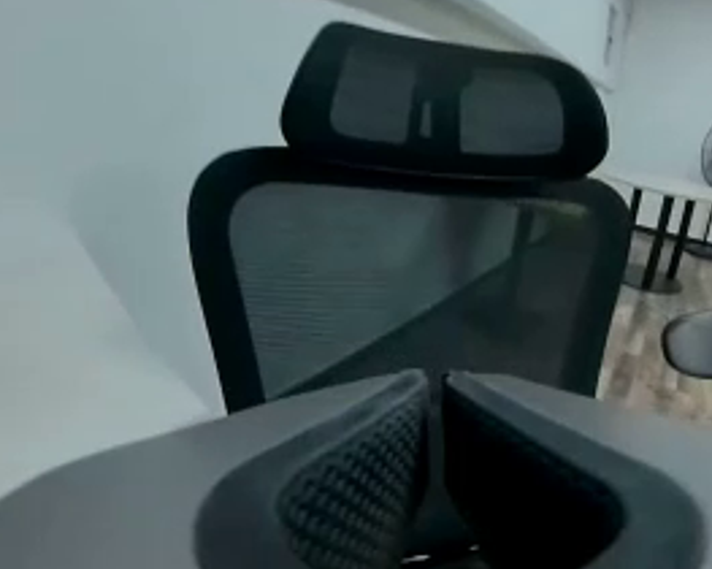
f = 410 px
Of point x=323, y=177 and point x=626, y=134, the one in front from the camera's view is point x=323, y=177.
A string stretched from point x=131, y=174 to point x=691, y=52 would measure 4077 millimeters.
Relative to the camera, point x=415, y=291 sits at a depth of 466 millimeters.
